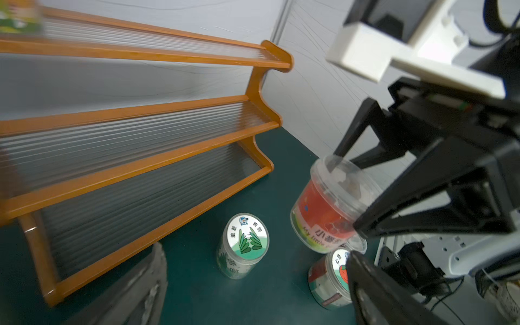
Laterally, the seed container at column 323, row 214 lies away from the gripper tips by 5 centimetres to the right.
Along the tool axis, the seed container at column 323, row 214 sits beyond the tool tip by 5 centimetres.
